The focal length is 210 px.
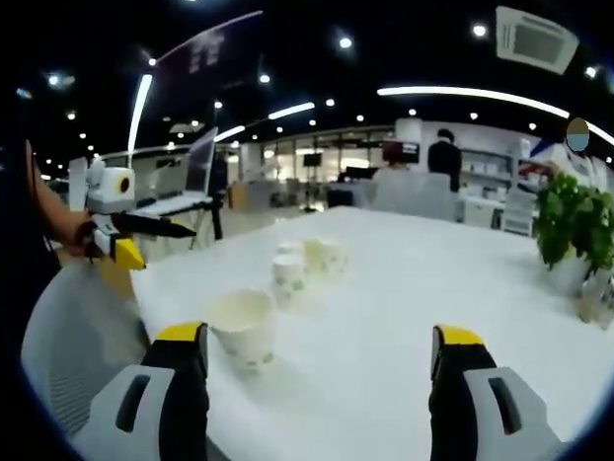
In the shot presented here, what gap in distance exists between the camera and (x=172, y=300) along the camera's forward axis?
33.6 centimetres

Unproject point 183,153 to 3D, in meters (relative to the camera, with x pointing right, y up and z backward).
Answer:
(-3.981, 2.467, -5.525)

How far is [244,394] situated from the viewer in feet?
0.56

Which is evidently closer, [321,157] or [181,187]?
[321,157]

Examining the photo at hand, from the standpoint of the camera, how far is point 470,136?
11.317 ft

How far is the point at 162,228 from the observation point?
279 millimetres

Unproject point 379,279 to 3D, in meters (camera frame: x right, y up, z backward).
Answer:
(0.155, -0.106, -0.421)

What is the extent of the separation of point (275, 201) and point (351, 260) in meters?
5.59

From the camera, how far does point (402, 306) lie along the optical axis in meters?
0.32

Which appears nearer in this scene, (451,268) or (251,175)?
(451,268)

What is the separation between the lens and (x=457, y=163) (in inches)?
71.05

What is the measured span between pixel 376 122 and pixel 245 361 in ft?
20.25

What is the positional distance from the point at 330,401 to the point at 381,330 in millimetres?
141

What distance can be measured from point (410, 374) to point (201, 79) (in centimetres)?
94.3

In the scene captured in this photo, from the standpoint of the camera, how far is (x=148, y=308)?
0.30m

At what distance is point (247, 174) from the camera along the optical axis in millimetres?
5658

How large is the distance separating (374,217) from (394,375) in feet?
3.00

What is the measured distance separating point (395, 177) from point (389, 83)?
3219mm

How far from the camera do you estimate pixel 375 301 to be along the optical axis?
34.5 centimetres

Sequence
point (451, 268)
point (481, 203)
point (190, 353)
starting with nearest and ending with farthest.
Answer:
1. point (190, 353)
2. point (451, 268)
3. point (481, 203)

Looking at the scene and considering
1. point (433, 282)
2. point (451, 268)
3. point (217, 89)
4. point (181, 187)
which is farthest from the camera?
point (181, 187)

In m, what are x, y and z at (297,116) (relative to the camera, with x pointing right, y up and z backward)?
(-0.302, 3.286, -5.427)

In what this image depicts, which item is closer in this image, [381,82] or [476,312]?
[476,312]
